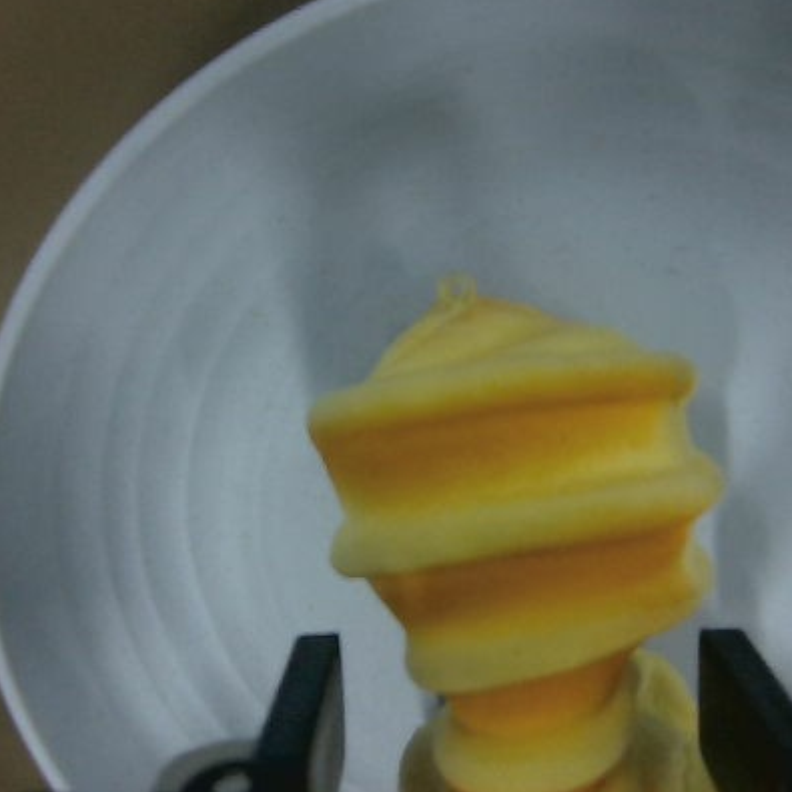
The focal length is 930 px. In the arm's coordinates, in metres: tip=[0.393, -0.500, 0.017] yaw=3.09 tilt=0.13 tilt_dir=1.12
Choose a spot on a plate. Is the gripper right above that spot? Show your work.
Plate: pixel (167, 466)
Where the gripper would land: (517, 678)
Gap right in the image ≈ -0.063 m
Gap up in the image ≈ 0.034 m
Image right, in the arm's axes = (cos(yaw), sin(yaw)) = (cos(3.09), sin(3.09)) = (-0.999, 0.052)
Image up, in the arm's axes = (-sin(yaw), cos(yaw)) = (-0.052, -0.999)
Move = gap right * image right + gap up * image up = -0.063 * (-0.999, 0.052) + 0.034 * (-0.052, -0.999) = (0.061, -0.037) m
Target = tip + move = (0.393, -0.500) + (0.061, -0.037) = (0.454, -0.537) m
Length of the move = sqrt(0.061^2 + (-0.037)^2) = 0.071 m
Lined up (within 0.02 m)? 0.071 >= 0.02, so no
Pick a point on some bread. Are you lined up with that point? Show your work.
Bread: pixel (506, 486)
Where the gripper would land: (517, 678)
Gap right in the image ≈ -0.001 m
Gap up in the image ≈ 0.047 m
Image right, in the arm's axes = (cos(yaw), sin(yaw)) = (cos(3.09), sin(3.09)) = (-0.999, 0.052)
Image up, in the arm's axes = (-sin(yaw), cos(yaw)) = (-0.052, -0.999)
Move = gap right * image right + gap up * image up = -0.001 * (-0.999, 0.052) + 0.047 * (-0.052, -0.999) = (-0.001, -0.047) m
Target = tip + move = (0.393, -0.500) + (-0.001, -0.047) = (0.392, -0.547) m
Length of the move = sqrt((-0.001)^2 + (-0.047)^2) = 0.047 m
Lined up (within 0.02 m)? 0.047 >= 0.02, so no
